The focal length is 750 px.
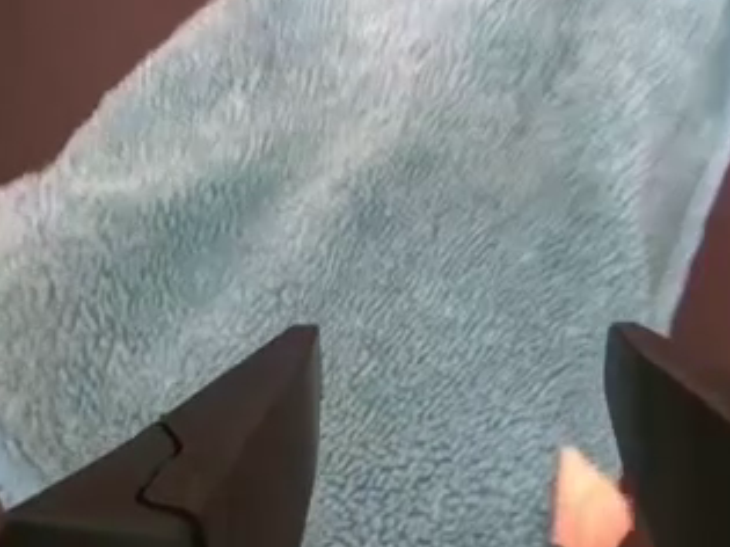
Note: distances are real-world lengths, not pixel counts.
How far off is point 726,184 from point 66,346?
16.8 cm

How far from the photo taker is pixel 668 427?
87mm

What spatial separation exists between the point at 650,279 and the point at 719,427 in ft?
0.33

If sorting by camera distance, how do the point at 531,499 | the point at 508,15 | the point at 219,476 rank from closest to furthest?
the point at 219,476
the point at 531,499
the point at 508,15

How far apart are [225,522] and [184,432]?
1.1 cm

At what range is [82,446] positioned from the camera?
13.8 cm

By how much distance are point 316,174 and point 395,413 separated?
55 mm

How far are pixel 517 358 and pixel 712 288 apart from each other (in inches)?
2.49

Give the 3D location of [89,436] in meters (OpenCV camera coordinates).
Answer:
(-0.049, 0.029, 0.139)

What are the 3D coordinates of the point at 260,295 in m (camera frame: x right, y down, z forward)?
(-0.021, 0.004, 0.155)

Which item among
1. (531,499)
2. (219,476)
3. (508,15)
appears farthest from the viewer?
(508,15)

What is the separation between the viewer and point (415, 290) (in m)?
0.16

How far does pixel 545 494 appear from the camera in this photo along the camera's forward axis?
0.483 ft

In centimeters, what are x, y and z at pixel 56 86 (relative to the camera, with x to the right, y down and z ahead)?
(-7.4, -4.5, 18.2)

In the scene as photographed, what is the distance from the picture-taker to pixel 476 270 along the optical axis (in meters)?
0.16

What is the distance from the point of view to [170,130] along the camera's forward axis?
16.6 cm

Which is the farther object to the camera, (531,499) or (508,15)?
(508,15)

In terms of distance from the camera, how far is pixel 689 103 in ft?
0.64

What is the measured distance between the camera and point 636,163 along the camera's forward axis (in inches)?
7.09

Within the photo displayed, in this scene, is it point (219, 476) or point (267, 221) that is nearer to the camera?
point (219, 476)

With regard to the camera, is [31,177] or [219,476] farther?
[31,177]

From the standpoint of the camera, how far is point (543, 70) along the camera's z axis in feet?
0.61
